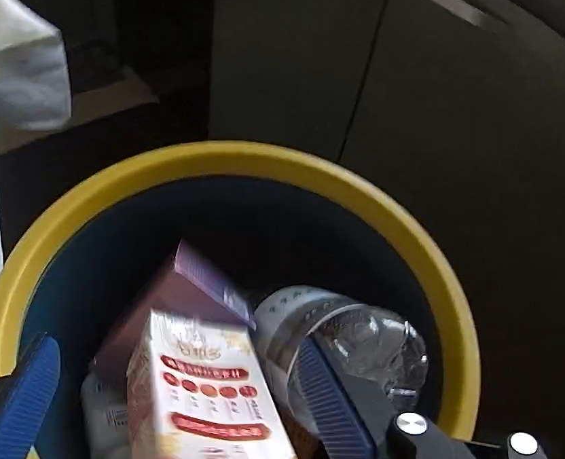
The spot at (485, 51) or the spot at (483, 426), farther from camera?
The spot at (483, 426) is deeper.
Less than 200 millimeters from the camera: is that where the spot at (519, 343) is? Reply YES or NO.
NO
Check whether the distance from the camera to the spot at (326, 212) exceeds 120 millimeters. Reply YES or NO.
YES
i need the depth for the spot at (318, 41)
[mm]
That's 587 millimeters.
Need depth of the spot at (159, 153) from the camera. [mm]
Somewhere near 226 millimeters.
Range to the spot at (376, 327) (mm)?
The spot at (376, 327) sits about 168 millimeters away.
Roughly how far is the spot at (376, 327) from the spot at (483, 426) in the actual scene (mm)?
approx 592 millimeters
